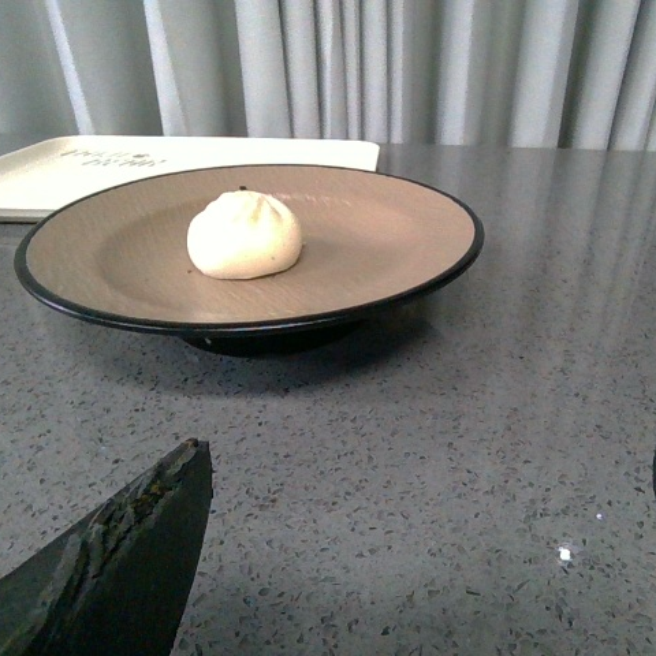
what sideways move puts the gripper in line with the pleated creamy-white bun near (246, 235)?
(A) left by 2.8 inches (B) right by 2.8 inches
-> A
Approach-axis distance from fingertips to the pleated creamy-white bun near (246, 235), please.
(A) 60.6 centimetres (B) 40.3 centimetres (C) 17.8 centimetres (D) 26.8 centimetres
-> C
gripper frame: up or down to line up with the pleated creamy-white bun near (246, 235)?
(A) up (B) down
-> B
